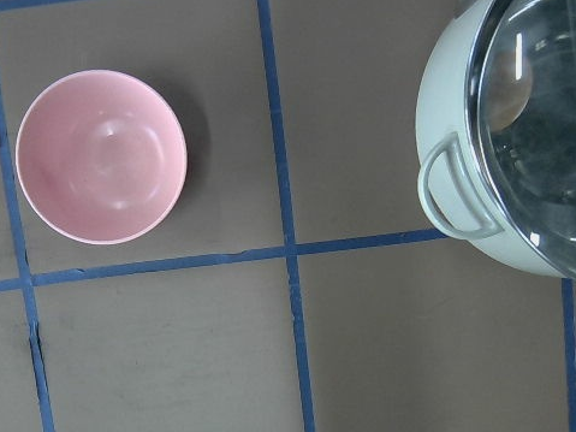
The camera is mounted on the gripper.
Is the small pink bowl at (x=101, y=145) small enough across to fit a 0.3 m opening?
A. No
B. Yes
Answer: B.
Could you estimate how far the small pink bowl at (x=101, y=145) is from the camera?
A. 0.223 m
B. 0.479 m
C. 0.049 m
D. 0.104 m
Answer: B.
